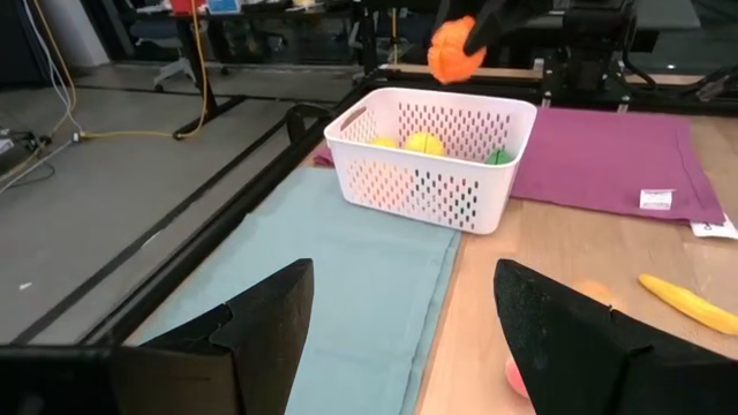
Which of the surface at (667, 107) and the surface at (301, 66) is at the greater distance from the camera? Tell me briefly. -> The surface at (301, 66) is more distant.
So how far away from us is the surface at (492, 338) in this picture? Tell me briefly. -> 276 mm, roughly.
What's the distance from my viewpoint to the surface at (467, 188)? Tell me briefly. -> Approximately 327 mm.
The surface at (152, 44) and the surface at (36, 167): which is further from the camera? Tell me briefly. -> Probably the surface at (152, 44).
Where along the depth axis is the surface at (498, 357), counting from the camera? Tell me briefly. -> Somewhere near 263 mm.
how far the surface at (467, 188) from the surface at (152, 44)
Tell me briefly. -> ~4281 mm
